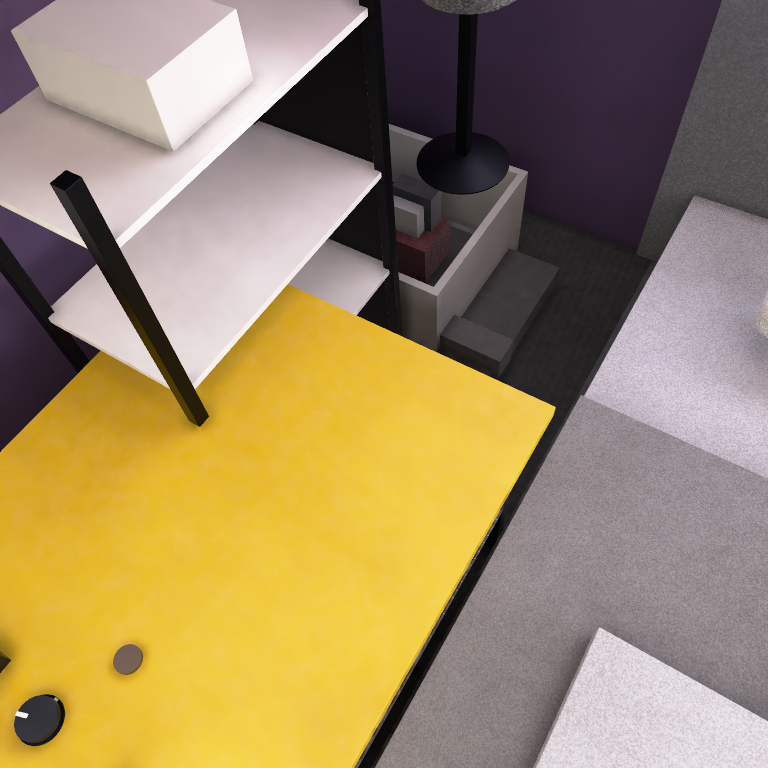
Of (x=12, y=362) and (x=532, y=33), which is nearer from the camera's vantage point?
(x=12, y=362)

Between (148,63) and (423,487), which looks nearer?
(148,63)

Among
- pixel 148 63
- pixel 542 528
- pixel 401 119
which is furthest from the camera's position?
pixel 401 119

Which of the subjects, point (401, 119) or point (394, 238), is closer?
point (394, 238)

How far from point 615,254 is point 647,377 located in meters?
1.29

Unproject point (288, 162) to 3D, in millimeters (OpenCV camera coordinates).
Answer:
(-271, -629, 2001)

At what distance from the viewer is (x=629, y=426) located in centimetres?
167.9

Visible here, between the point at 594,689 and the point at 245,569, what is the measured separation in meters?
0.73

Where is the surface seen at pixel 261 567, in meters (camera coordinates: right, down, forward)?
(-0.258, 0.386, 1.484)

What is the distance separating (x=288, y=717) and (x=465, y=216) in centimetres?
221.6

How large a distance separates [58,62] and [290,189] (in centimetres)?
71.5

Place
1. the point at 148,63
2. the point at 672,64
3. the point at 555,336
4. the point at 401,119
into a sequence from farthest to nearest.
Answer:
the point at 401,119, the point at 555,336, the point at 672,64, the point at 148,63

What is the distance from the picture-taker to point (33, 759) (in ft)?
4.30

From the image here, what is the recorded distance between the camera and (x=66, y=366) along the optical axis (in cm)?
216.2

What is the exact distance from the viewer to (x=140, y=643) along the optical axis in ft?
4.64

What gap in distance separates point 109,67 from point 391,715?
1.81 metres

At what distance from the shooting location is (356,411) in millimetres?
1679

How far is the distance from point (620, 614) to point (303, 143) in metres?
1.50

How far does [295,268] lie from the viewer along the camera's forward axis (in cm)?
177.9

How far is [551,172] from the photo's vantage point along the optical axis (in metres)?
2.92

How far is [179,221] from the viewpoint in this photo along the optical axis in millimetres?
1898

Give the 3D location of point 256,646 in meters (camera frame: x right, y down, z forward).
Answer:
(-0.253, 0.520, 1.397)

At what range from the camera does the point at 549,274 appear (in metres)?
2.81
